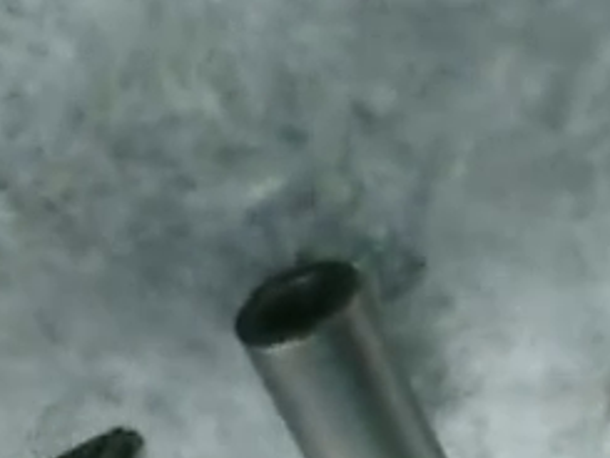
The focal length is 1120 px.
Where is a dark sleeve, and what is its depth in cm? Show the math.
Position in the image: (339, 392)
Edges: (288, 425), (399, 369)
Size in pixels = √((399 - 288)² + (425 - 369)²) = 124 px
True size ≈ 1.7 cm
Depth = focal length · true size / size in pixels = 1120 · 1.7 / 124 = 15.4 cm
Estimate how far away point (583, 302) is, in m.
0.17
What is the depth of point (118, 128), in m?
0.14
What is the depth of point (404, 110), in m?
0.15
